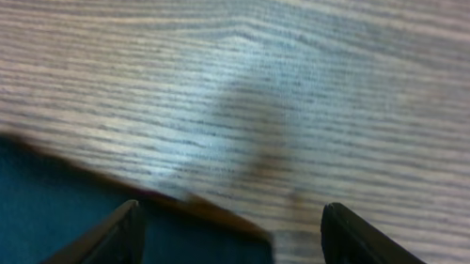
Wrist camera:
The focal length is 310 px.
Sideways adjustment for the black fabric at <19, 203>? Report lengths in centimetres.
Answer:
left by 9.1
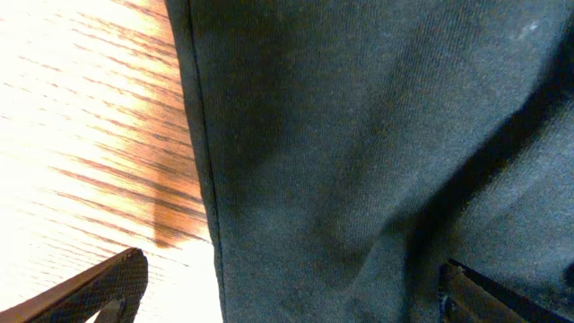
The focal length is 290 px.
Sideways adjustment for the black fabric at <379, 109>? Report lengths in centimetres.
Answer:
right by 2.7
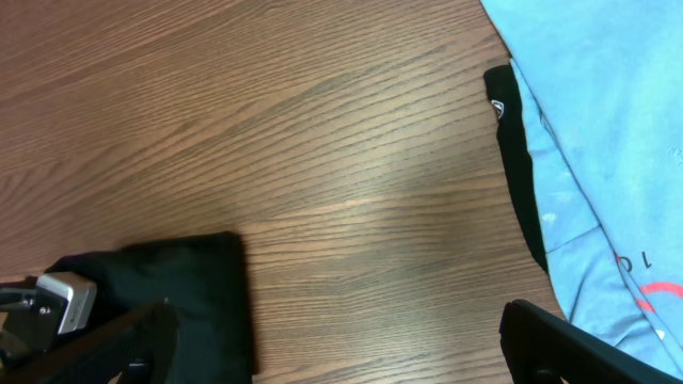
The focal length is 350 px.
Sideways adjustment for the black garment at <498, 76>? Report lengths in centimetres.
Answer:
right by 13.3
